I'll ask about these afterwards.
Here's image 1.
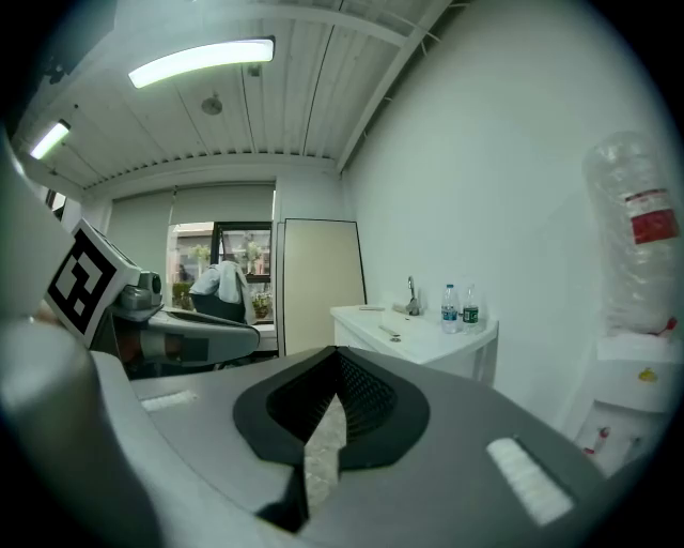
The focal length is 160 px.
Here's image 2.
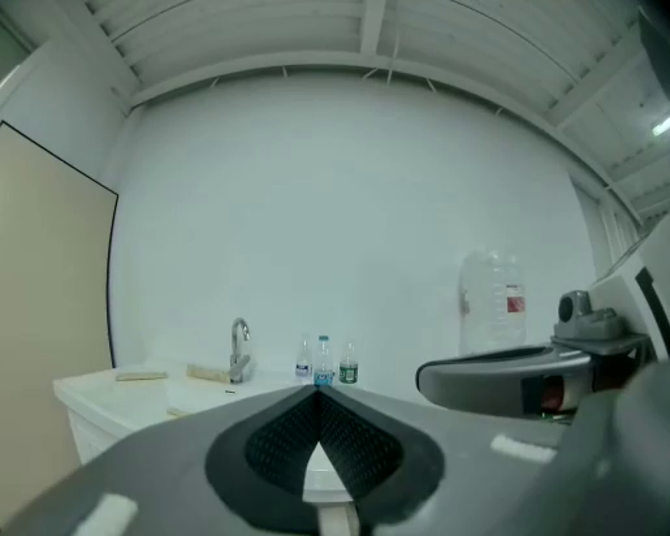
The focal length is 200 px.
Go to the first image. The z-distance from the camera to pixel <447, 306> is 69 cm.
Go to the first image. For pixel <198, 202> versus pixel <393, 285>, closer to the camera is pixel <393, 285>.
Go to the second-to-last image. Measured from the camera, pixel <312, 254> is 187 cm away.
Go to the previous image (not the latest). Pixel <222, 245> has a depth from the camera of 226 cm.
